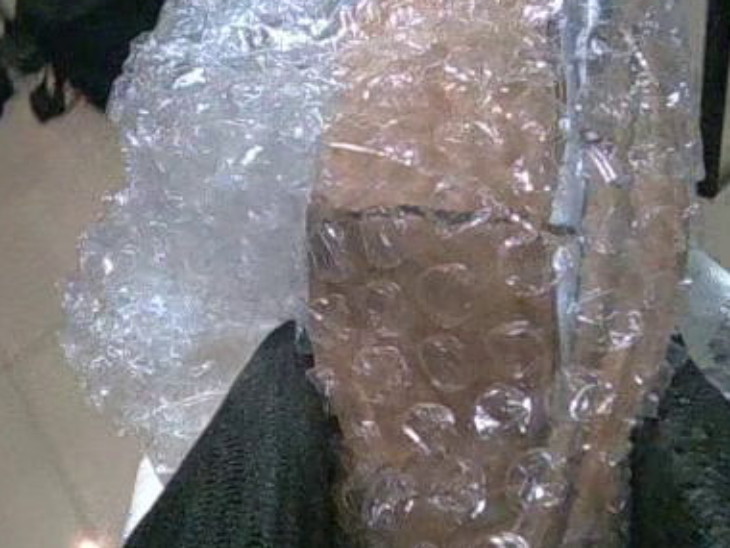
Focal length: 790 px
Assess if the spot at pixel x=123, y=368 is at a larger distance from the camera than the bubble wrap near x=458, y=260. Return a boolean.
True
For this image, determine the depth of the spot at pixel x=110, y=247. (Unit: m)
About 0.120 m.
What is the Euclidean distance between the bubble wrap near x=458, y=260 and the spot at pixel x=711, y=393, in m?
About 0.026 m.
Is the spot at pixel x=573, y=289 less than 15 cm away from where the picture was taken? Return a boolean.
True
